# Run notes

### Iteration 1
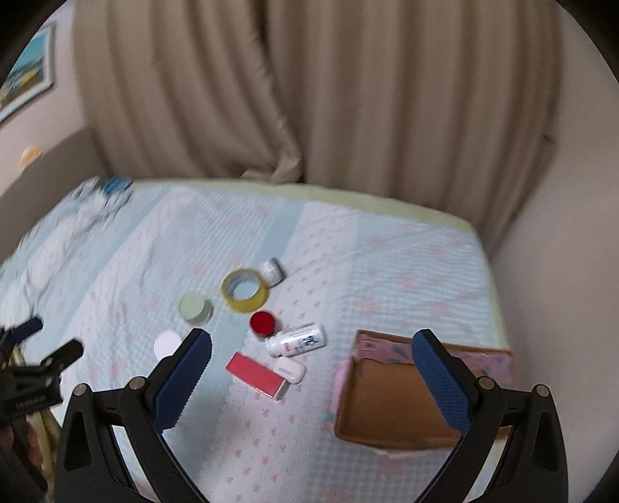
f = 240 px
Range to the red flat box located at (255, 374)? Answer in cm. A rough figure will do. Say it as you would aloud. Thirty-six centimetres

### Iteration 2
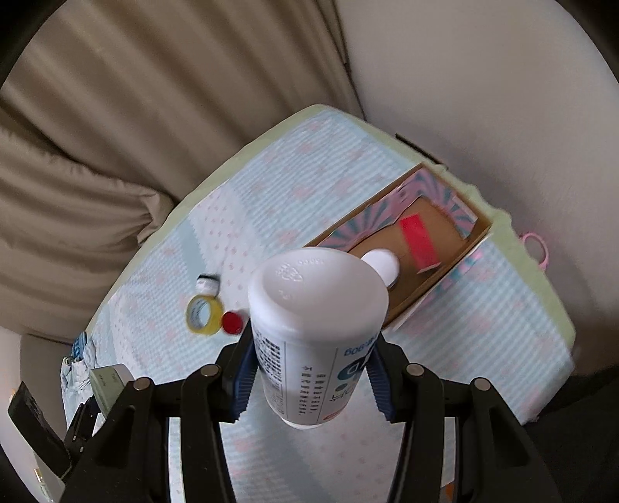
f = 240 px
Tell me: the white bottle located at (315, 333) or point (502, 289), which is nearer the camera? The white bottle located at (315, 333)
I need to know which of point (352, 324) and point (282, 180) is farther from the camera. Point (282, 180)
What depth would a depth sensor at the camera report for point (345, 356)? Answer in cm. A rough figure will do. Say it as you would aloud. Eight centimetres
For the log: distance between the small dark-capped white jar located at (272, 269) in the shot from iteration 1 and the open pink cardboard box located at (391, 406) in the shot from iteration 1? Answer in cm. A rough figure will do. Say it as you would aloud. Thirty-eight centimetres
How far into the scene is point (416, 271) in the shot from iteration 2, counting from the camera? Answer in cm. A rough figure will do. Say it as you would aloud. Thirty-nine centimetres
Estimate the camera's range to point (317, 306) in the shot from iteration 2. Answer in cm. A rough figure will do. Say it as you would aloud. Eight centimetres
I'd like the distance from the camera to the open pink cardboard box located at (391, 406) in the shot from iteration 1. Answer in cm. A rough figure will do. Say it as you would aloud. Thirty-five centimetres
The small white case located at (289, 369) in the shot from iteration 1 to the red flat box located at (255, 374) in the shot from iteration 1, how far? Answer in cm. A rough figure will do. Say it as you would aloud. Seven centimetres
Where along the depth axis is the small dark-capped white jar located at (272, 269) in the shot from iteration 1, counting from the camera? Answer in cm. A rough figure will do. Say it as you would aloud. Fifty-two centimetres
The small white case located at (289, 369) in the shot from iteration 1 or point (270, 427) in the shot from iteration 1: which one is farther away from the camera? The small white case located at (289, 369) in the shot from iteration 1
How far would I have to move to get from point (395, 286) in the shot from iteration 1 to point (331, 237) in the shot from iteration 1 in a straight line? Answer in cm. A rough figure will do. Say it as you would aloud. Twenty-two centimetres
